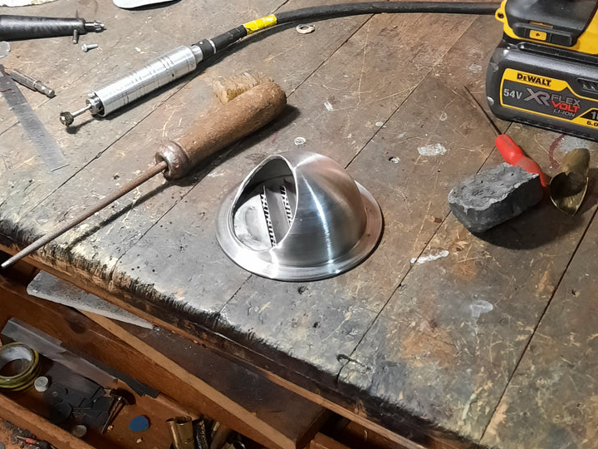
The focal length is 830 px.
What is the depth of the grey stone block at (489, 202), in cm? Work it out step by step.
Edges: (454, 215), (536, 174)
Actual span parallel to the image plane ≈ 9.6 cm
Apparent span = √((536 - 454)² + (215 - 174)²) = 92 px
Distance = focal length · actual span / apparent span = 830 · 9.6 / 92 = 86.6 cm
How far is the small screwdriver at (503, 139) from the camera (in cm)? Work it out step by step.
Edges: (464, 87), (550, 181)
Actual span parallel to the image plane ≈ 14.5 cm
Apparent span = √((550 - 464)² + (181 - 87)²) = 127 px
Distance = focal length · actual span / apparent span = 830 · 14.5 / 127 = 94.8 cm
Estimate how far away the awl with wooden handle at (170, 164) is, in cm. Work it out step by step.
Edges: (1, 265), (281, 88)
Actual span parallel to the image plane ≈ 38.9 cm
Apparent span = √((281 - 1)² + (265 - 88)²) = 331 px
Distance = focal length · actual span / apparent span = 830 · 38.9 / 331 = 97.5 cm
